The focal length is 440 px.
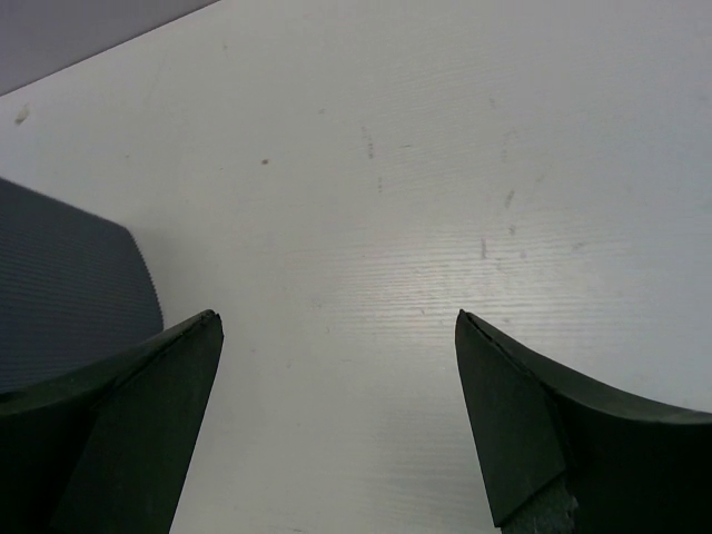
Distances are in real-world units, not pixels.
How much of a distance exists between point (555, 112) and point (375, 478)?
0.304m

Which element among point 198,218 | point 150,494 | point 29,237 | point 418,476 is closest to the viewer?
point 150,494

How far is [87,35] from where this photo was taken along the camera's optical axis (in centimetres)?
55.1

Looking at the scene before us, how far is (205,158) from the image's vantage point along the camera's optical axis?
46.2 centimetres

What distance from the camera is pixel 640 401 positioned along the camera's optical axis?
77 mm

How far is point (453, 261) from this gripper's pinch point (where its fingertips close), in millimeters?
200

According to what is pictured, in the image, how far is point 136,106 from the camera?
527 millimetres

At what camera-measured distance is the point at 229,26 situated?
0.484m

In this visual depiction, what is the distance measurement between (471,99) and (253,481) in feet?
1.197

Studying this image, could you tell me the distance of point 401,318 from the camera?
340 mm

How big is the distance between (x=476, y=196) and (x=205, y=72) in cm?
34.6

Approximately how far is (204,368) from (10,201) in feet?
1.125

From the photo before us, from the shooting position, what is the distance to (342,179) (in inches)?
15.22

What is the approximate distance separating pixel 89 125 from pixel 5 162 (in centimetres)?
18.7

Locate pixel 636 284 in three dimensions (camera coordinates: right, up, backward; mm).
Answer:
(181, -7, -278)

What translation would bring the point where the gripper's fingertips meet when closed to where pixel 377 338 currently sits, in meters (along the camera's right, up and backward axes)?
(0.023, -0.035, -0.196)

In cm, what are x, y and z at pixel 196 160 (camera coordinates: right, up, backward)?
(-17.2, 12.2, -46.7)

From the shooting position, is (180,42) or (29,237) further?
(180,42)

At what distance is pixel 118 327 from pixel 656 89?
469mm

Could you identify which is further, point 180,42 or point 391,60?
point 180,42

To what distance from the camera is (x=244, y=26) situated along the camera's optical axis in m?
0.474

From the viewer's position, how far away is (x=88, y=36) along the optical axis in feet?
1.814

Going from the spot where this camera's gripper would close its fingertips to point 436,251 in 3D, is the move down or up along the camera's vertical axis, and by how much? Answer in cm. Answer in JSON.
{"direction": "up", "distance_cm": 3.3}

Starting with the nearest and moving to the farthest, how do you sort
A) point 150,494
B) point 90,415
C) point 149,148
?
point 90,415 < point 150,494 < point 149,148

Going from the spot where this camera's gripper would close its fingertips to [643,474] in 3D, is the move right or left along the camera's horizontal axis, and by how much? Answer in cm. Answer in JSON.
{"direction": "right", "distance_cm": 4.3}

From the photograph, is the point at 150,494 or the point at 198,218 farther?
the point at 198,218

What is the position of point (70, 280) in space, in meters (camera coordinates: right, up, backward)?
(-0.242, -0.006, -0.366)
